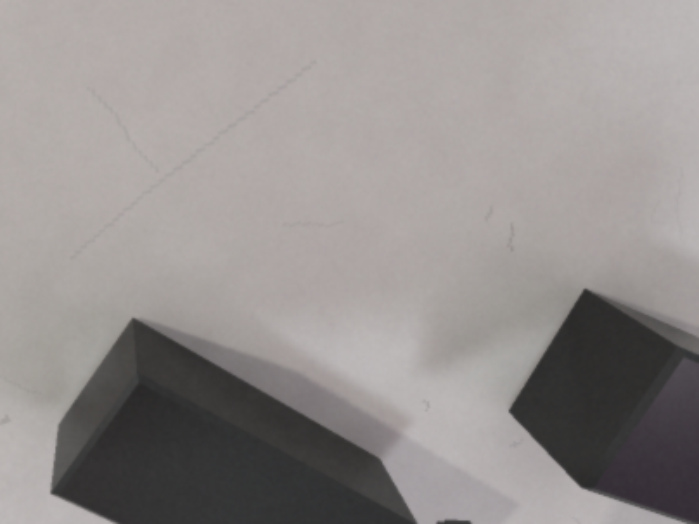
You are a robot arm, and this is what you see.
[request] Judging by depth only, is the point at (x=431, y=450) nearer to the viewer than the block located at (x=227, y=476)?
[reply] no
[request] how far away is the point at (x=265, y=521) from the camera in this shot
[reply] It's about 6.3 in away.
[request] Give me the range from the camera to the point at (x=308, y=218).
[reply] It's about 6.8 in away.
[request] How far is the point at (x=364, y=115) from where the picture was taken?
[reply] I'd estimate 6.6 in.
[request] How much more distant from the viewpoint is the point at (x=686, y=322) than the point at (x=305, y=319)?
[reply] Roughly 1.2 in farther from the camera.
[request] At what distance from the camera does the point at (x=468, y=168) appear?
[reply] Close to 7.1 in.
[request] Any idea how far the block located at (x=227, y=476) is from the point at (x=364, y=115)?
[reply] Around 3.2 in, point to point.
